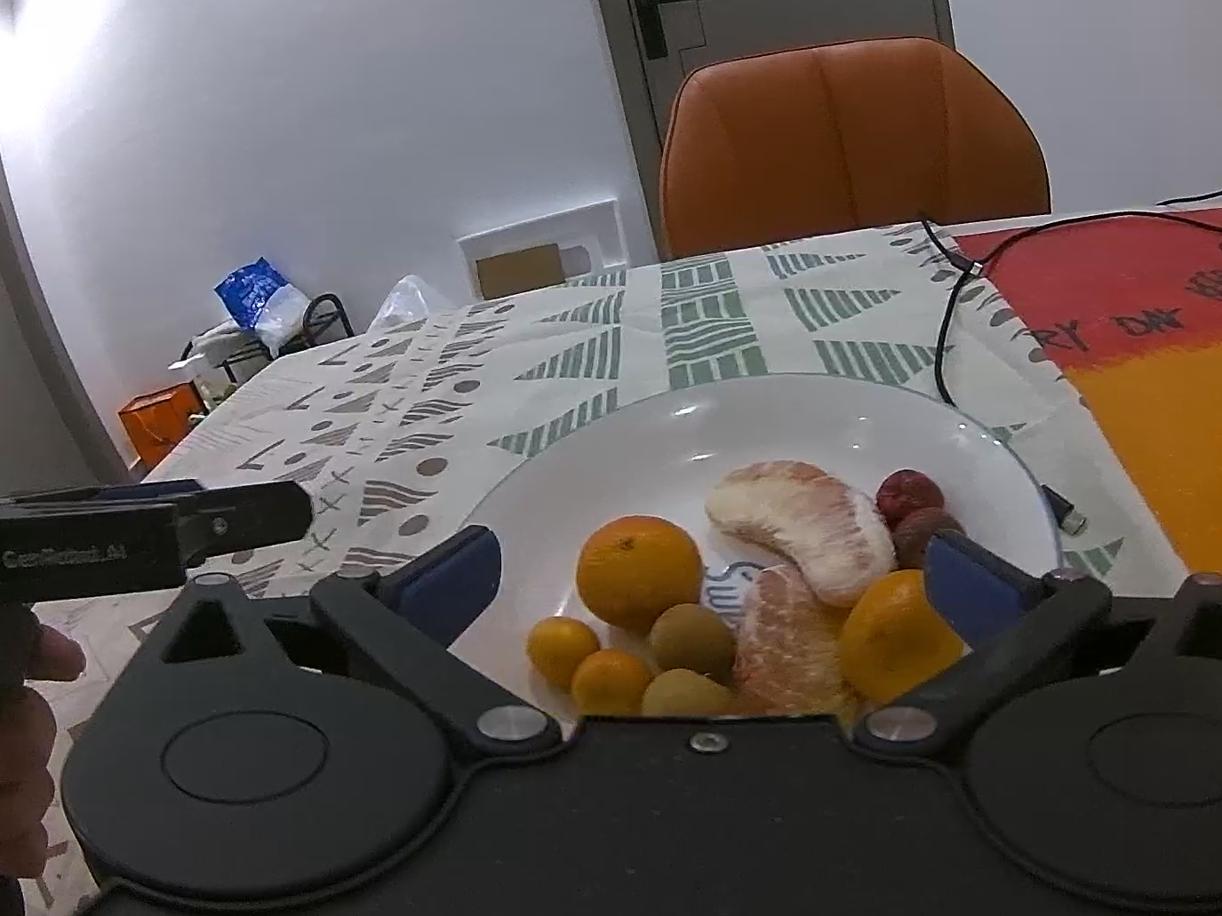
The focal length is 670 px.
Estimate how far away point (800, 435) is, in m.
0.274
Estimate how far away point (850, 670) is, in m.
0.171
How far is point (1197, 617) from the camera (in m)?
0.067
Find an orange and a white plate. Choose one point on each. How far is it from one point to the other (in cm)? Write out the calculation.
Orange: pixel (638, 567), depth ≈ 20.6 cm
White plate: pixel (648, 459), depth ≈ 27.9 cm
Offset across the image ≈ 2.6 cm
Depth offset = 27.9 − 20.6 = 7.3 cm
Total distance = √(offset across the image² + depth offset²) = √(2.6² + 7.3²) = 7.7 cm
